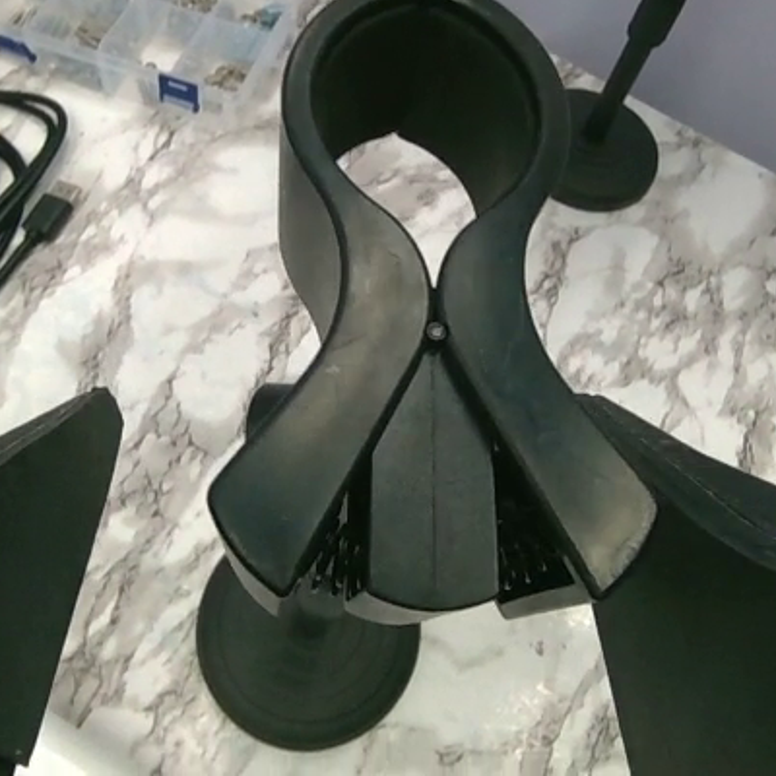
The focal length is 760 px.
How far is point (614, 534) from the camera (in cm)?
9.5
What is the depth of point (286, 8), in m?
0.585
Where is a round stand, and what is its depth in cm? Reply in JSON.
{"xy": [307, 678], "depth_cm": 35.8}
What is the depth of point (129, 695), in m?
0.353
